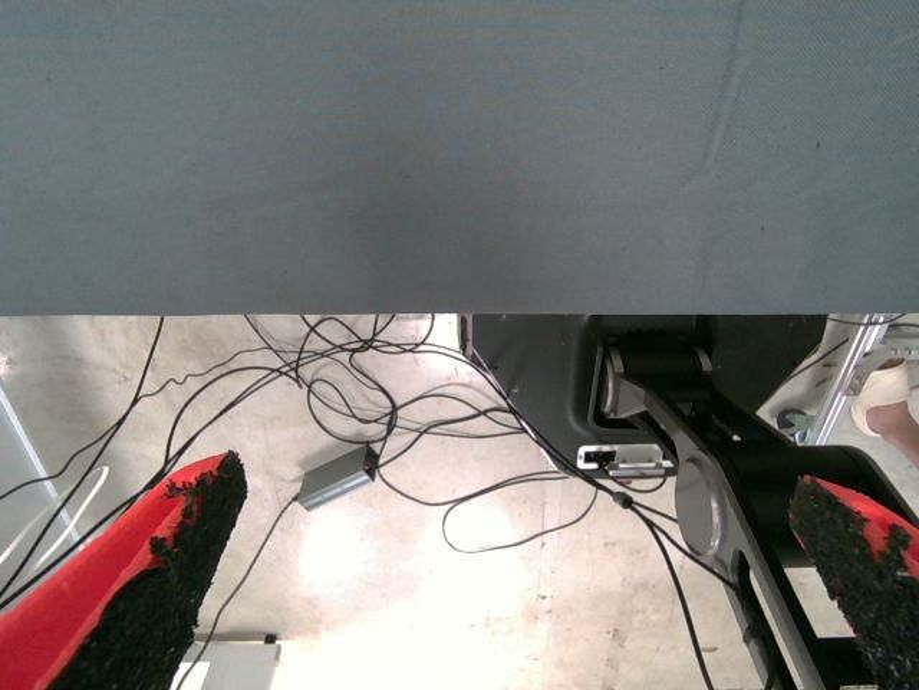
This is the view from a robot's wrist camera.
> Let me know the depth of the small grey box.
The z-distance from the camera to the small grey box is 4.6 ft.
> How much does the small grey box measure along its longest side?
The length of the small grey box is about 0.8 ft.
